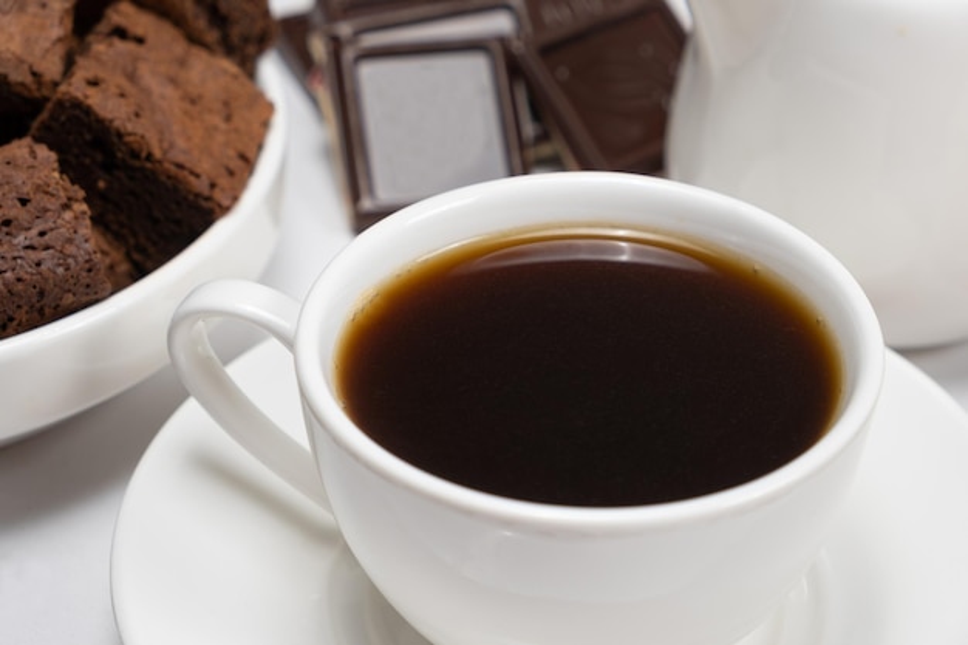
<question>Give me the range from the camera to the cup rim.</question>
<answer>0.248 m</answer>
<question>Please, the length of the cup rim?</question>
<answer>0.078 m</answer>
